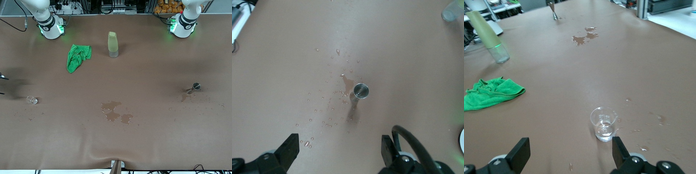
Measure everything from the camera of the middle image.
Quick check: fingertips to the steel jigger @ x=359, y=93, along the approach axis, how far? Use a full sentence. The axial distance from the jaws to the steel jigger @ x=359, y=93 is 284 mm.
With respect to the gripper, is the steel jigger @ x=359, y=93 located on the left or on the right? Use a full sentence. In the photo, the steel jigger @ x=359, y=93 is found to the right of the gripper.
